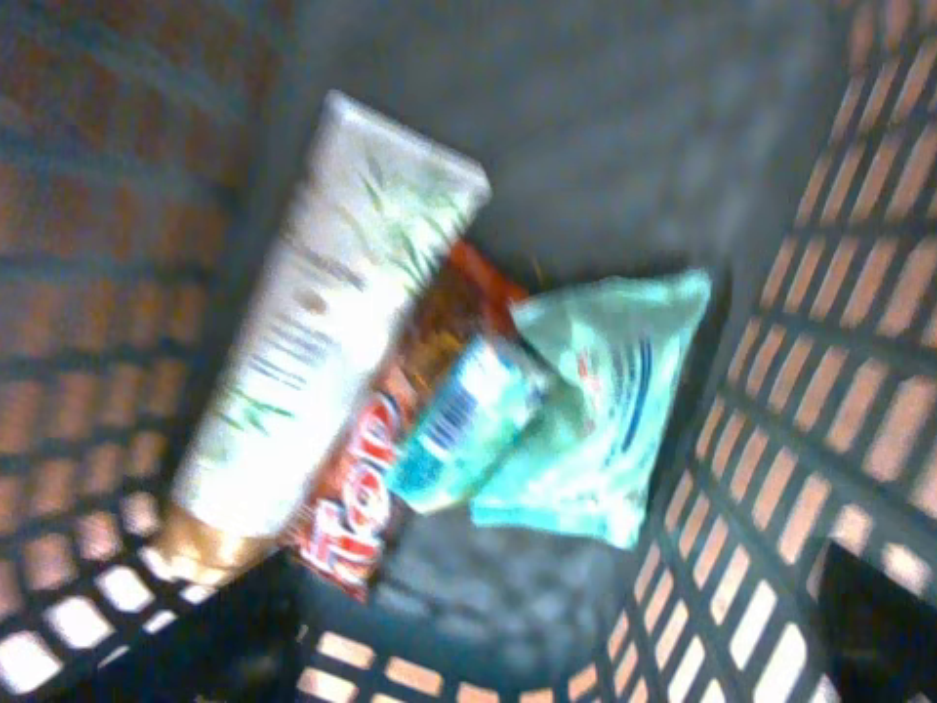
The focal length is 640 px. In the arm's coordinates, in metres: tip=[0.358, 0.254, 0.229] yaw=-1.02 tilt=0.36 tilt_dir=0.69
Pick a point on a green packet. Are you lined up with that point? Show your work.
Green packet: at (610, 329)
Where the gripper would land: (581, 396)
Error right in the image ≈ 0.011 m
Error up in the image ≈ 0.027 m
Image right, in the arm's axes = (cos(yaw), sin(yaw)) = (cos(-1.02), sin(-1.02)) = (0.523, -0.852)
Image up, in the arm's axes = (-sin(yaw), cos(yaw)) = (0.852, 0.523)
Move = error right × image right + error up × image up = 0.011 × (0.523, -0.852) + 0.027 × (0.852, 0.523) = (0.029, 0.005) m
Goal = tip + move = (0.358, 0.254) + (0.029, 0.005) = (0.387, 0.259) m
Distance to move = √(0.029² + 0.005²) = 0.029 m
Lined up (within 0.02 m)? 0.029 ≥ 0.02, so no
